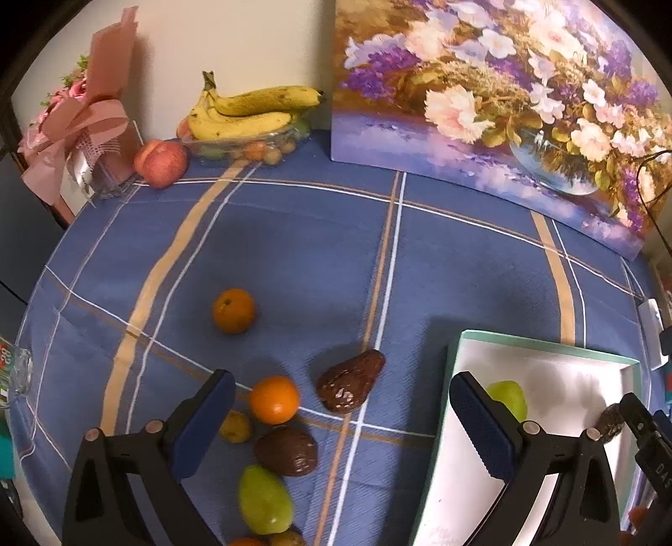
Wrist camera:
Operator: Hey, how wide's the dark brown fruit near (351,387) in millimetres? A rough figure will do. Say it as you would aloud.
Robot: thirty-one millimetres
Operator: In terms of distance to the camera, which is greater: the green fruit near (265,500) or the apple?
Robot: the apple
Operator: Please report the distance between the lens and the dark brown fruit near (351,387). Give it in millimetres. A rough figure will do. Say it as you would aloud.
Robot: one hundred sixty millimetres
